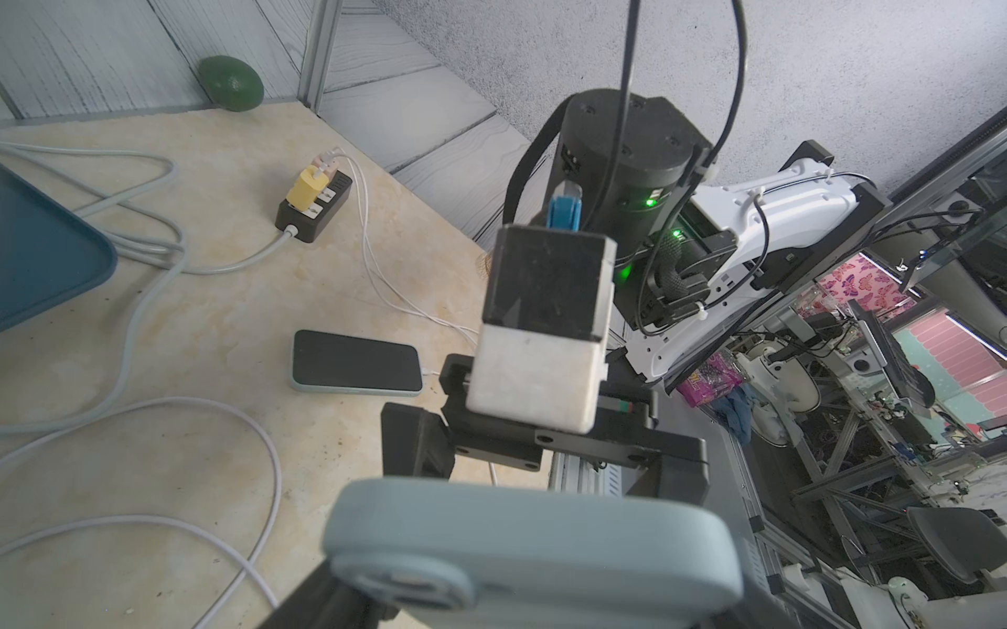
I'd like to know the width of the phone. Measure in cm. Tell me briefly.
Roughly 6.8 cm.
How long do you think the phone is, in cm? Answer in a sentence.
I'd guess 14.3 cm.
